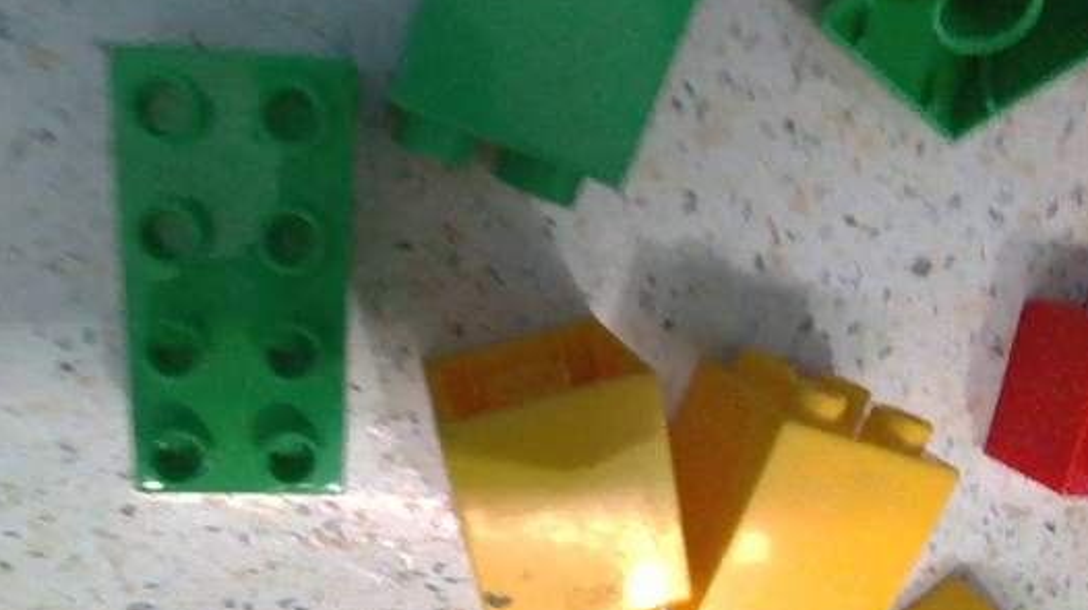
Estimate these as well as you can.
The green brick @ (234, 139), as compared with the red lego @ (1058, 416), is found further to the left in the image.
The way the red lego @ (1058, 416) must go, vertically in the frame, to land at the green brick @ (234, 139) is up.
